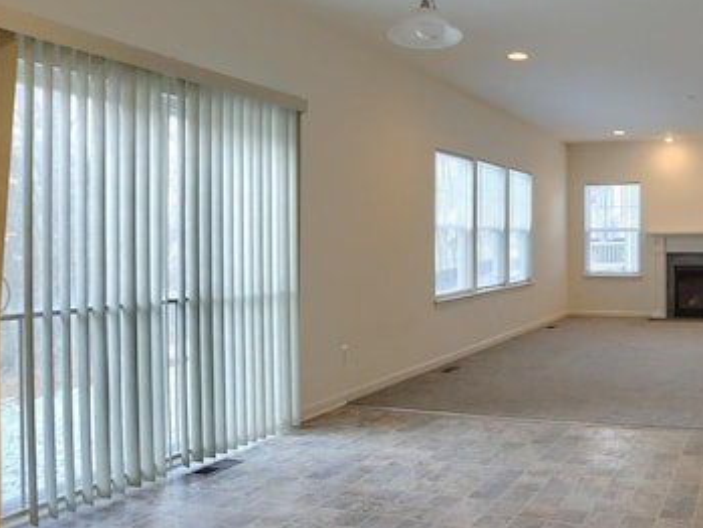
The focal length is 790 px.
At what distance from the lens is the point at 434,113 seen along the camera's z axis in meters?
7.19

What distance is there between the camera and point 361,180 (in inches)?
235

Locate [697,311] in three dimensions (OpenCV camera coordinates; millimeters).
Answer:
(5191, 713, 11495)

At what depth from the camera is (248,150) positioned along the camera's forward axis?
470 cm

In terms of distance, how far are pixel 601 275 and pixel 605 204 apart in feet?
3.64

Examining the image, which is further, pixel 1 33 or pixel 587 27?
pixel 587 27

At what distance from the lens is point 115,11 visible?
12.5 feet

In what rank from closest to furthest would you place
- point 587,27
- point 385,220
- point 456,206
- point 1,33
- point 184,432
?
1. point 1,33
2. point 184,432
3. point 587,27
4. point 385,220
5. point 456,206

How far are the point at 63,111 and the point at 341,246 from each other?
255 cm

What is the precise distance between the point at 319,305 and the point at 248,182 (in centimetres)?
112

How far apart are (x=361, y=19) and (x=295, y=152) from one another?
3.38 feet

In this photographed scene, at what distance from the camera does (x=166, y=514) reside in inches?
144

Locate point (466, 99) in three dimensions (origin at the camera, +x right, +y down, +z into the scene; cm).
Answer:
(117, -167, 791)

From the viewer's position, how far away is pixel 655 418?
5212mm

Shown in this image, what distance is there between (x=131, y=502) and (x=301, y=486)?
0.78m

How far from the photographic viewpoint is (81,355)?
366 centimetres

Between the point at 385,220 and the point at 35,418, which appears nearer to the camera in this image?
the point at 35,418

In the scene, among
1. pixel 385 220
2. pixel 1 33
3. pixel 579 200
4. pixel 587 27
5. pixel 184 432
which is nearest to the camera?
pixel 1 33

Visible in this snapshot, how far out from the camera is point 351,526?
3431mm

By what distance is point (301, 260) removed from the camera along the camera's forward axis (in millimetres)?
5201

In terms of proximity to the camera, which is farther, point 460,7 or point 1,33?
point 460,7

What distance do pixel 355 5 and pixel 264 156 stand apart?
44.6 inches

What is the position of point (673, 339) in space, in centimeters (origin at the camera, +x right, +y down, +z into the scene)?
(382, 90, 914)
